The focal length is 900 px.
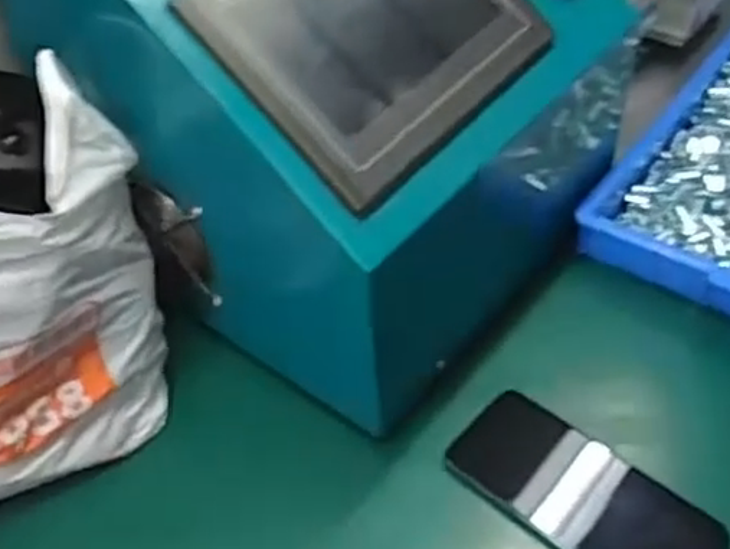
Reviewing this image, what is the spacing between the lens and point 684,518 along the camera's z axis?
1.754 ft

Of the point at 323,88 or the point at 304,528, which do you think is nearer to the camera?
the point at 323,88

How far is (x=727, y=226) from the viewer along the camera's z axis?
2.150ft

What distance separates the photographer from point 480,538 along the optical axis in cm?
55.5

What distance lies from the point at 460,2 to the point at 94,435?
347 millimetres

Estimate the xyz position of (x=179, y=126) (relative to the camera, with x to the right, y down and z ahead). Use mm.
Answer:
(-116, -92, 548)

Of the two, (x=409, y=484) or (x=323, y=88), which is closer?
(x=323, y=88)

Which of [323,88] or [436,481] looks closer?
[323,88]

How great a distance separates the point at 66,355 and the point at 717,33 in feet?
2.08

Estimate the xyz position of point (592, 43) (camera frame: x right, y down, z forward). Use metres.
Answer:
(0.149, -0.152, 0.595)

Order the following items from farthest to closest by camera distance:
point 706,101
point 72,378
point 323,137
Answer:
point 706,101 > point 72,378 > point 323,137

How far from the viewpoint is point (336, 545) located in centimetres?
54.6

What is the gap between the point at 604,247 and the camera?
66.4cm

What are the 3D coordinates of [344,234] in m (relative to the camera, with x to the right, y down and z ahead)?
(-0.011, -0.021, 0.465)

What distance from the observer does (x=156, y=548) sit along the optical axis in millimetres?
530

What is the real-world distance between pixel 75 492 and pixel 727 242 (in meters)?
0.47

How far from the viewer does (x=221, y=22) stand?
18.13 inches

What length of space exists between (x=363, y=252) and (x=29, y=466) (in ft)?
0.80

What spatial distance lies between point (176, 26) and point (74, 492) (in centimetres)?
29.1

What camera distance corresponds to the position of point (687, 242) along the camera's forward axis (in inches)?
26.13

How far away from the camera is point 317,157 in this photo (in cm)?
46.0

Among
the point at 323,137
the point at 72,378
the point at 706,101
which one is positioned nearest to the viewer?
the point at 323,137

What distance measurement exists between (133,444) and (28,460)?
2.83 inches
